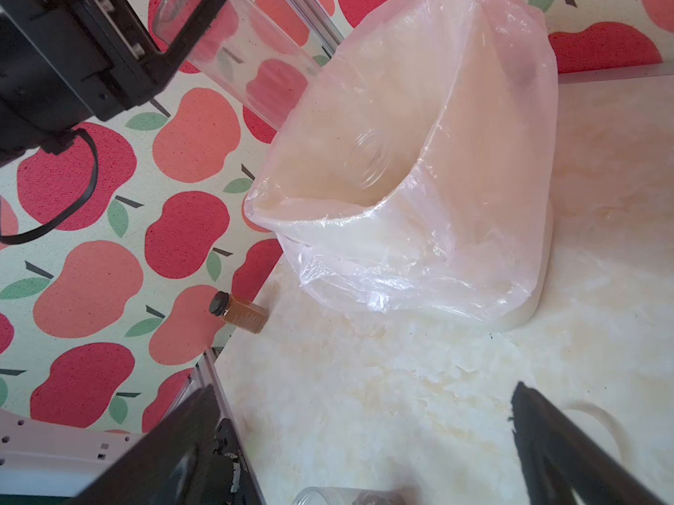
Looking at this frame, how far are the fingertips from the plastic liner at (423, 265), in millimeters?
It measures 116 mm.
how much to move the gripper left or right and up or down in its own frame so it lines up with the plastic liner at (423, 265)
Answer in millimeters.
It's 37 mm right and 24 mm down.
